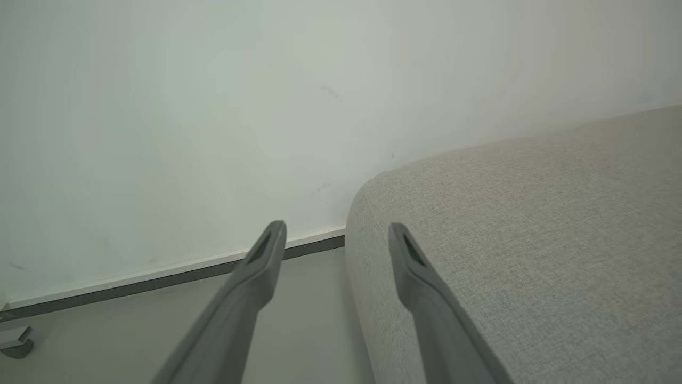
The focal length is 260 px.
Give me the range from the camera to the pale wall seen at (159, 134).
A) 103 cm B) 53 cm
B) 53 cm
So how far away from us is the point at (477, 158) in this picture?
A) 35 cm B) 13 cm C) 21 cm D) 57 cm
A) 35 cm
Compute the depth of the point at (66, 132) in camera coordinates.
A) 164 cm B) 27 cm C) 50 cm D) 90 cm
C) 50 cm
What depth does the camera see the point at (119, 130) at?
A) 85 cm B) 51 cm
B) 51 cm
